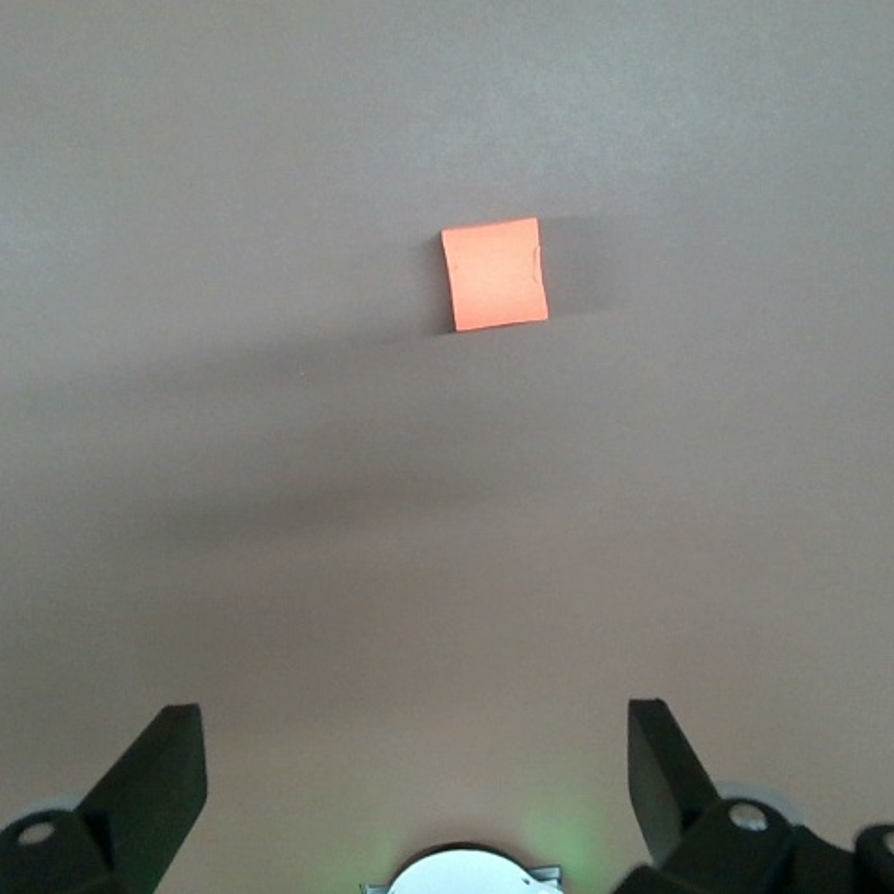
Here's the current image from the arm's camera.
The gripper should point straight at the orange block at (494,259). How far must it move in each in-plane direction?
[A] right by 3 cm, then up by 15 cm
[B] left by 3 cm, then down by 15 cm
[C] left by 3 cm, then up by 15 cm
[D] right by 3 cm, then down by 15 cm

A

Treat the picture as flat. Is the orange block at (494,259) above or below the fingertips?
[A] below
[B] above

B

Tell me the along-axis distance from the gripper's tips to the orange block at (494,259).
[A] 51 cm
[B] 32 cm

B

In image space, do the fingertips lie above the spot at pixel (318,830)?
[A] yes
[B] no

A

